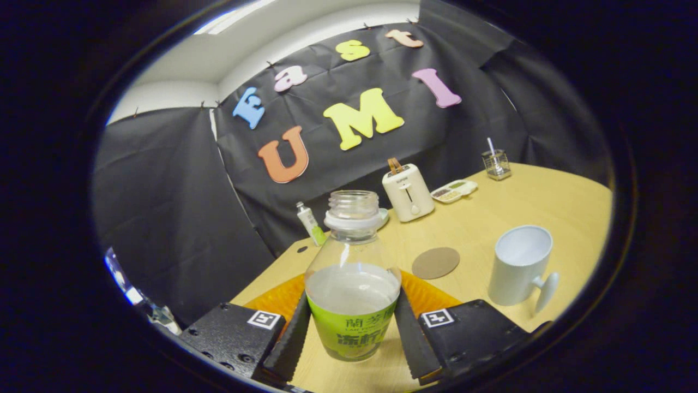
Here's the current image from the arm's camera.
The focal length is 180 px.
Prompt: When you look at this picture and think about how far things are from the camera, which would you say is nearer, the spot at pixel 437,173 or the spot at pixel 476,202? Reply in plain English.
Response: The spot at pixel 476,202, it seems.

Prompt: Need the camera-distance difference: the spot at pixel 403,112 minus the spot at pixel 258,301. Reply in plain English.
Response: 25 inches.

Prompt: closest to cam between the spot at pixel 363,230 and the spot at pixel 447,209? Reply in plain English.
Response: The spot at pixel 363,230, it seems.

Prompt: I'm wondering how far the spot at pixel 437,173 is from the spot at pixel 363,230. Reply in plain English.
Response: Approximately 30 inches.

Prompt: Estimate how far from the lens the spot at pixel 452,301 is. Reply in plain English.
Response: Around 3 inches.

